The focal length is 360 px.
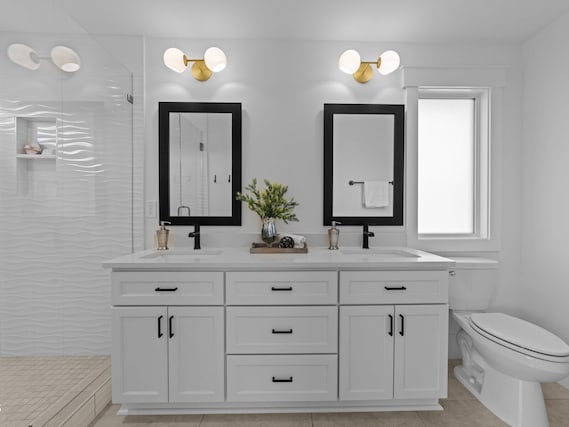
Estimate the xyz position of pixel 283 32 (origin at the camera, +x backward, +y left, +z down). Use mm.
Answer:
(-2282, 6, -1148)

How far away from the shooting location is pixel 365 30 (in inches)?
88.9

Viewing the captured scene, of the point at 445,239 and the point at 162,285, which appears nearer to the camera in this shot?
the point at 162,285

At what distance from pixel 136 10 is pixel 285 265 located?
1678mm

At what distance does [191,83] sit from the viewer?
7.76 feet

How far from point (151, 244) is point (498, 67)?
102 inches

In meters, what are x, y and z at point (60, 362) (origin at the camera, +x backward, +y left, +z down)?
(-1.72, 1.06, 0.71)

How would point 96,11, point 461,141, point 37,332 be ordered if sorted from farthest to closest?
point 461,141, point 96,11, point 37,332

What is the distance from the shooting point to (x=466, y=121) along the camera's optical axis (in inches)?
98.5

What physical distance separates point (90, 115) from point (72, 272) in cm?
82

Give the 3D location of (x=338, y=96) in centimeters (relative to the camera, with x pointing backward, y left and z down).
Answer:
(-239, -36, -78)

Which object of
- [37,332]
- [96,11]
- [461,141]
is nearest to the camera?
[37,332]

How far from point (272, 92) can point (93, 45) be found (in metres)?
1.05

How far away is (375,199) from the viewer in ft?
7.82

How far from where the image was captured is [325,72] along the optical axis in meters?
2.38

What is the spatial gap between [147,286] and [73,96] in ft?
3.29

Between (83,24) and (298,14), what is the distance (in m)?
1.33

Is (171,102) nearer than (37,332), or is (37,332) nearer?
(37,332)

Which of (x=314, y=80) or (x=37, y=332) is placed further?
(x=314, y=80)

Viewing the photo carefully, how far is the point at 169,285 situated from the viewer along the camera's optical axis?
1.80m

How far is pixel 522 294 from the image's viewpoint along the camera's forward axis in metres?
2.45

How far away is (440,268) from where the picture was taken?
6.06 ft

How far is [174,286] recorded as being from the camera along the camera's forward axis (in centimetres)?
180
